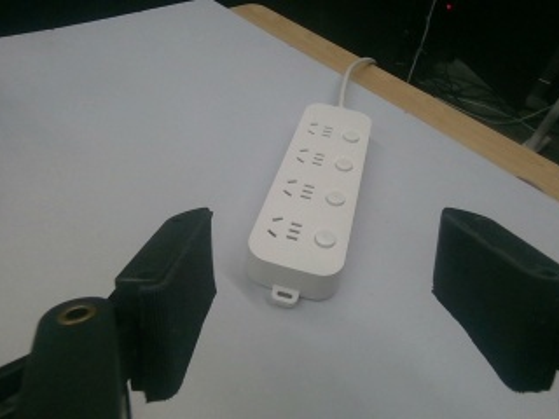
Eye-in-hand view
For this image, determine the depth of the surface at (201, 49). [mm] 508
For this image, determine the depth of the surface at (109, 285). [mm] 260
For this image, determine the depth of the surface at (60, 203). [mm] 304
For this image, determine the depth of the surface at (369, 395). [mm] 228
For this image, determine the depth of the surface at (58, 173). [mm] 326
